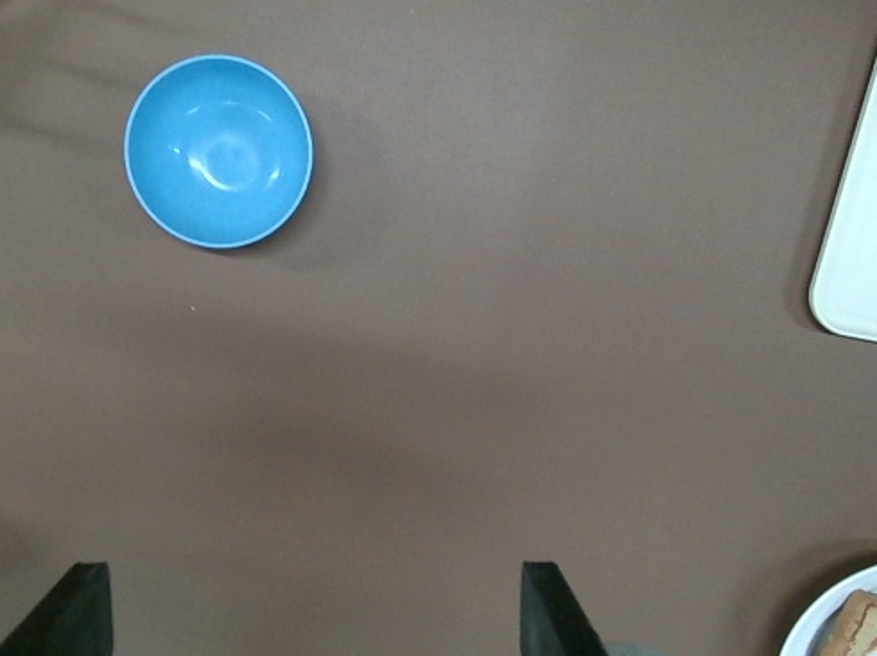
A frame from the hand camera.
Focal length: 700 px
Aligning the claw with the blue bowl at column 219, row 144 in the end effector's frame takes 98 millimetres to the left and 159 millimetres up.
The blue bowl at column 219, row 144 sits 420 millimetres from the gripper's fingertips.
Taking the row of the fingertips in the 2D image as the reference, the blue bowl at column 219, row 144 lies above it.
